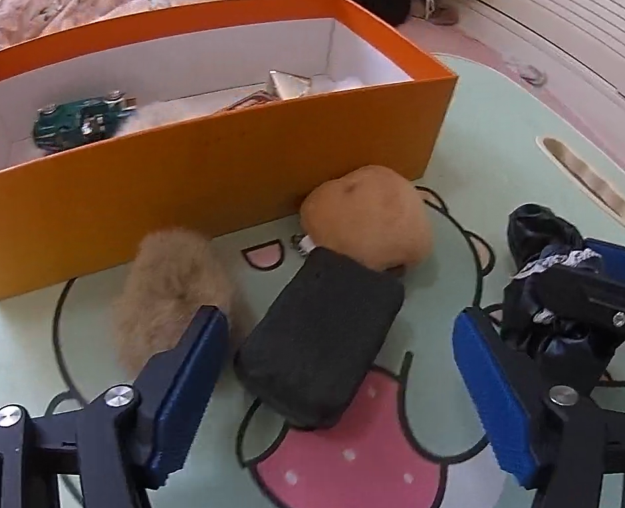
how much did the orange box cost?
can't tell from a photo

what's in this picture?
A gripper with blue pads is over a green tabletop holding a few soft-looking brown and black items next to an open orange box.

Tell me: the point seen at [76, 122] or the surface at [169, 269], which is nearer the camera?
surface at [169, 269]

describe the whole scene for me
An open orange box with a white interior sits on a pale green table with a cartoon print, and it has a few small items inside, including a dark green one. In front of it are a fuzzy brown object, a smooth tan rounded one and a black rectangular one, with a shiny black crumpled item off to the right. Two black gripper fingers with blue pads reach in from the bottom of the frame.

